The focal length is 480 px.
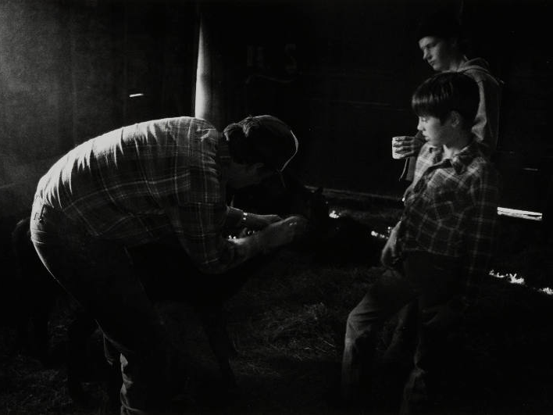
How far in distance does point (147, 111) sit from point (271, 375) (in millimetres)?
4123

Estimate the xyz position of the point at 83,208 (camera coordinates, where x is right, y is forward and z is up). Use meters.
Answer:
(-0.93, 2.34, 0.00)

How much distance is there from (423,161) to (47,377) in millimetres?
2945

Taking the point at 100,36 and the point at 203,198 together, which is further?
the point at 100,36

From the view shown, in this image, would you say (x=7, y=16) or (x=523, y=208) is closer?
(x=7, y=16)

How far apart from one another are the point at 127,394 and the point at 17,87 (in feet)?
10.6

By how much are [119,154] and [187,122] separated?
357 millimetres

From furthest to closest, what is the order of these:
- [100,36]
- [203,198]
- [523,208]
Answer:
[523,208]
[100,36]
[203,198]

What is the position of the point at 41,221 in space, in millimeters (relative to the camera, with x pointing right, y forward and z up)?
(-1143, 2378, -68)

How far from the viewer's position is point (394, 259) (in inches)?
110

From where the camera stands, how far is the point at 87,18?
509 centimetres

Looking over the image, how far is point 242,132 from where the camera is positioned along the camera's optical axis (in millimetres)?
2263

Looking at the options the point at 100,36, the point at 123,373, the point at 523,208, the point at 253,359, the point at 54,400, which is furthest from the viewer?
the point at 523,208

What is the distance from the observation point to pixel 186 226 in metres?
2.24

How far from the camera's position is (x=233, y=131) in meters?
2.28

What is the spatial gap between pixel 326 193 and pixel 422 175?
5.54 m

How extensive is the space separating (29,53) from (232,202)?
2.41m

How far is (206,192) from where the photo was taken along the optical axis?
2187 millimetres

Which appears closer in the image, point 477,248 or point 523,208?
point 477,248

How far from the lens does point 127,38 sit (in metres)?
5.81

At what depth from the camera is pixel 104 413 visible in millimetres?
2923

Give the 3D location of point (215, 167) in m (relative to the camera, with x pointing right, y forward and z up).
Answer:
(-0.28, 2.25, 0.18)

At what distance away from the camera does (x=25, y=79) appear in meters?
4.52
